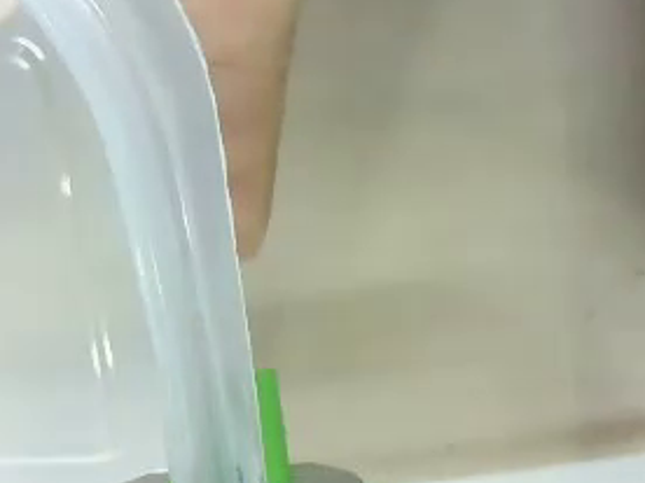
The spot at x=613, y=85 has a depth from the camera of 30 cm.
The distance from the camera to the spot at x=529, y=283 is 33 cm.
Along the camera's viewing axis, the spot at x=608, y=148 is 31 cm out.
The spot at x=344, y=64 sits 29 cm from the camera.
